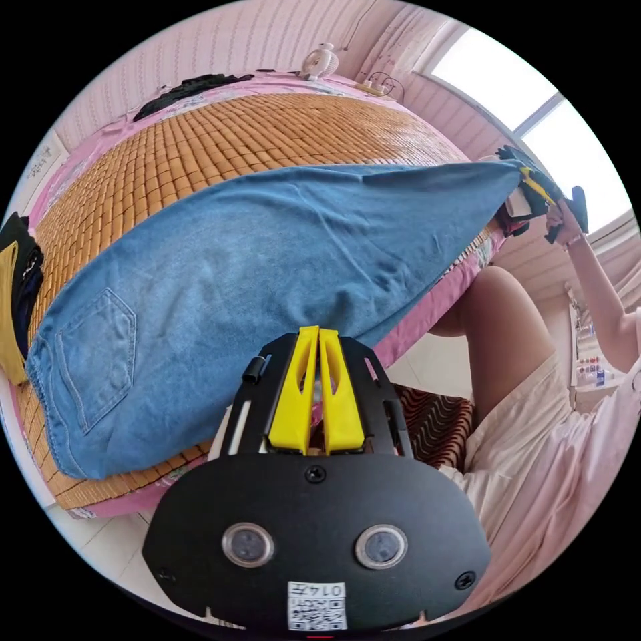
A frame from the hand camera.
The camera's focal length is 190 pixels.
From where the picture was taken, the jeans at <268, 267> is about 8.0 in away.
The distance from the camera to the surface at <442, 303> exceeds that to the surface at <268, 275> by 4.6 in.
For the surface at <341, 290> versus the surface at <344, 343>, the deeper object is the surface at <341, 290>.
As for the surface at <177, 449> and the surface at <437, 299>, the farther away is the surface at <437, 299>.
The surface at <451, 401> has a depth from the camera of 12.5 in.
Measured point to point, the surface at <451, 401> and the jeans at <268, 267> are 16.0 in apart.
